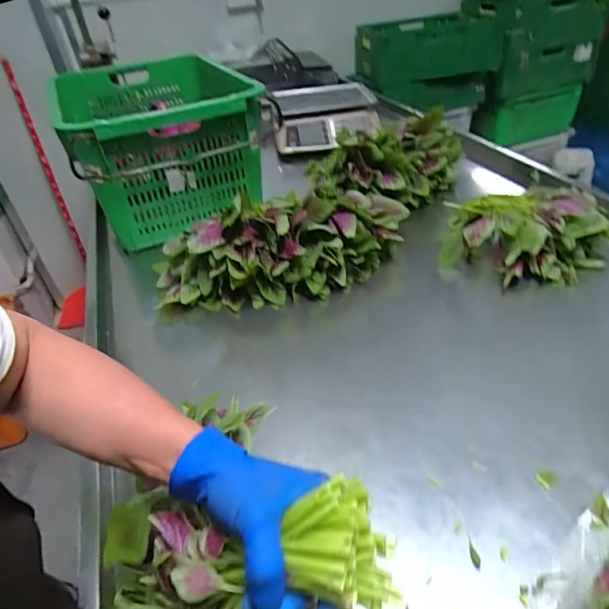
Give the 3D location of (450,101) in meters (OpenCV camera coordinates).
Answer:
(0.617, -0.862, 1.904)

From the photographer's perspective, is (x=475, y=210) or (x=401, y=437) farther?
(x=475, y=210)

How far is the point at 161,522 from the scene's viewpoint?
33.7cm

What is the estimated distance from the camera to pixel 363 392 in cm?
64.8

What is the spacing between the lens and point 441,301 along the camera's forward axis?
0.793m

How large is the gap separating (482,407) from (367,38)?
138.6 centimetres

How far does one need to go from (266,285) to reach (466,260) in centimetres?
41.4

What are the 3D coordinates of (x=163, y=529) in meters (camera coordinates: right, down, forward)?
(-0.105, 0.167, 0.334)

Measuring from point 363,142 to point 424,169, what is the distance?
7.47 inches

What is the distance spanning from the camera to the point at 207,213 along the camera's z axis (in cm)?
102.6

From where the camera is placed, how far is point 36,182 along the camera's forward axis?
1769mm

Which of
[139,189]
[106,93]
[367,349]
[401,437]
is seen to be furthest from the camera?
[106,93]

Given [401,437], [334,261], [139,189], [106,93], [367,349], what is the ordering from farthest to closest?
[106,93] → [139,189] → [334,261] → [367,349] → [401,437]

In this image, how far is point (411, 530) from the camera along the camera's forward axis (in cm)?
50.1

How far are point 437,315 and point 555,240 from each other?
266 millimetres

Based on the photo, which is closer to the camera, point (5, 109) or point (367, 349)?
point (367, 349)

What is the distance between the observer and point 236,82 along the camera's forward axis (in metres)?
1.042

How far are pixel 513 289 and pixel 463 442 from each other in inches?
13.57

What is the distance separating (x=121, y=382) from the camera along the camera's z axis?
361 mm

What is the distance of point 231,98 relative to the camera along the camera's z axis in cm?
84.9

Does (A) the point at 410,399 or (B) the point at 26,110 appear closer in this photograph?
(A) the point at 410,399

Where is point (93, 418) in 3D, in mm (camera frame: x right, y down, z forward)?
(-159, 86, 338)

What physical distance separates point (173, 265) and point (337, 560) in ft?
2.332
